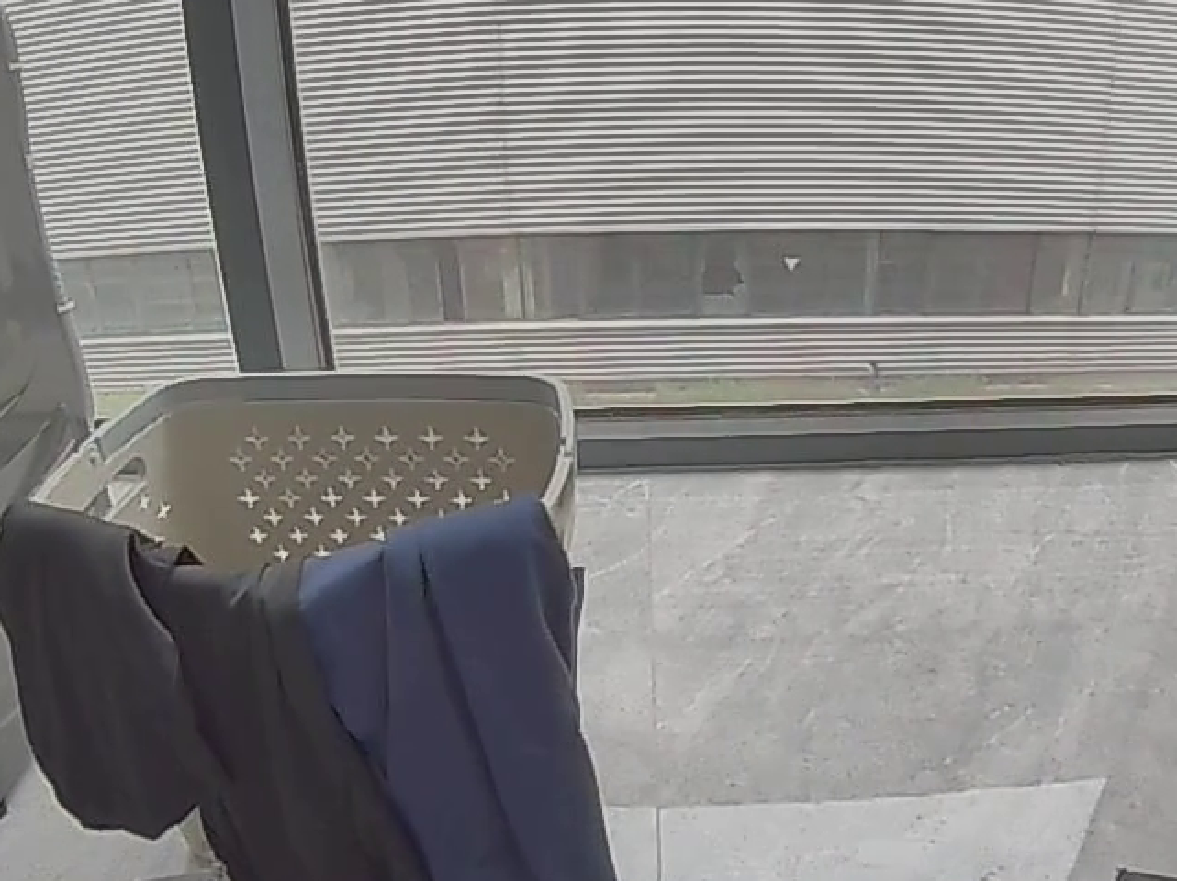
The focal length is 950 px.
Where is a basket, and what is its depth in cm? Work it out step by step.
Pixel: (243, 468)
Edges: (50, 474), (573, 466)
Size in pixels = √((573 - 50)² + (474 - 466)²) = 523 px
Real size ≈ 41.8 cm
Distance = focal length × real size / size in pixels = 950 × 41.8 / 523 = 75.9 cm
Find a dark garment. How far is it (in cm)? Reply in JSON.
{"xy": [169, 685], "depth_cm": 54.8}
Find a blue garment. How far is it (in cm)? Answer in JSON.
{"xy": [439, 626], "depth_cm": 54.5}
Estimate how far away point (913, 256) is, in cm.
132.5
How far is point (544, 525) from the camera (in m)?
0.558
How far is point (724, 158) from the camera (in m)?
1.254
